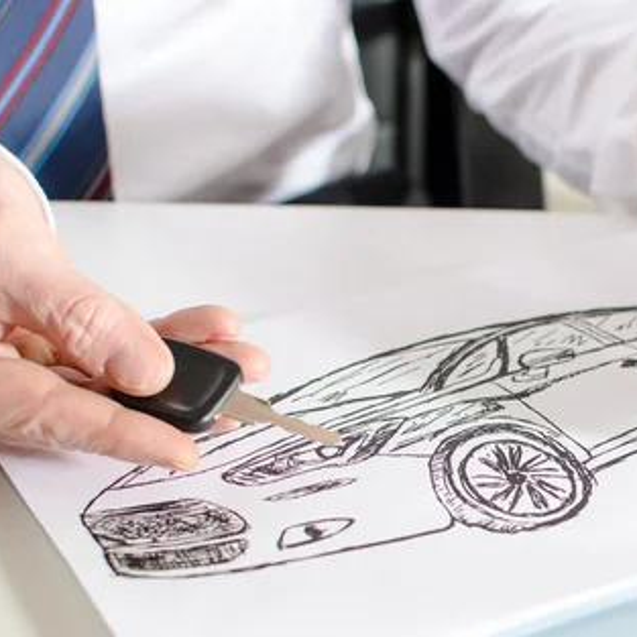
1. The black car key fob near x=212, y=397: how wide in cm? Leave out the unit.
2.6
2. I'd like the real length of the black car key fob near x=212, y=397, please. [cm] Leave out the unit.
7.7
3. Report the depth value at the black car key fob near x=212, y=397. [cm] Leave out the unit.
62.8
